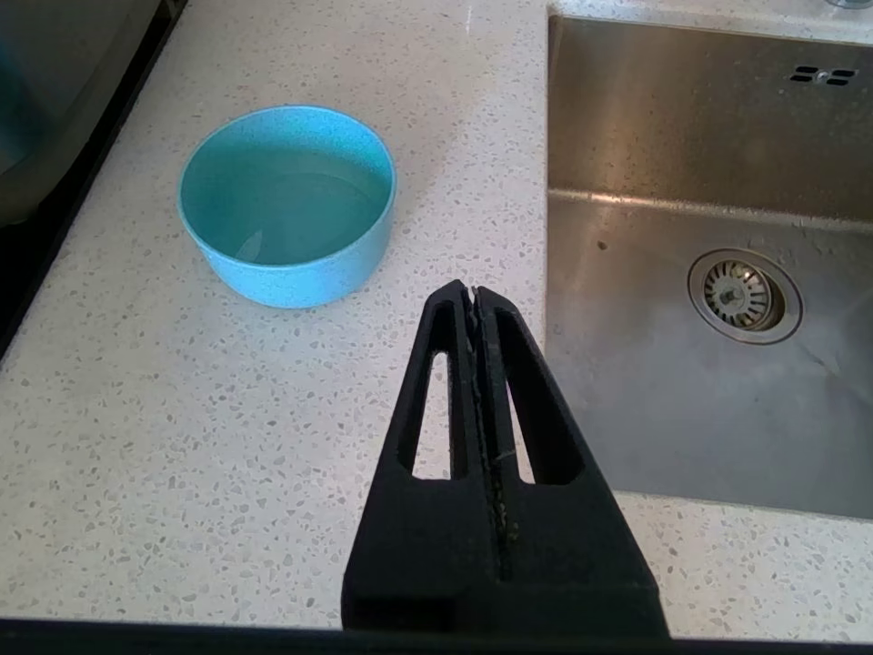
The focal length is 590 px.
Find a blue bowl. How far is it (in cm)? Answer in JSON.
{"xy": [285, 206], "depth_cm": 33.9}
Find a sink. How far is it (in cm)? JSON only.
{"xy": [750, 274], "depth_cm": 49.7}
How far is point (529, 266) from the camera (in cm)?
32.5
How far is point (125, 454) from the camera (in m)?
0.278
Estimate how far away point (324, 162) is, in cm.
34.6
